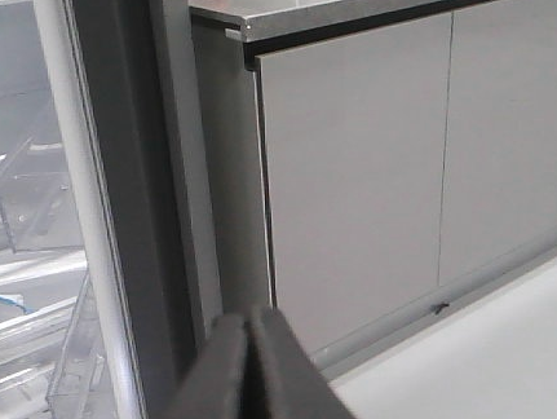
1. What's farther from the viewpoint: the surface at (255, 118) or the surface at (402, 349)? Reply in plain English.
The surface at (402, 349).
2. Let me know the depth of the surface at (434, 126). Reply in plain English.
139 cm, roughly.
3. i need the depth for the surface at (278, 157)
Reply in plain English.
Roughly 116 cm.
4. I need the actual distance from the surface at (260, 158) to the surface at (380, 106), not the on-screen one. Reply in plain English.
Straight line: 30 cm.
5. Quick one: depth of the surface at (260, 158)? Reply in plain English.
Estimated at 112 cm.
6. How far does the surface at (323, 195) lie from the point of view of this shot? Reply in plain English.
127 cm or so.
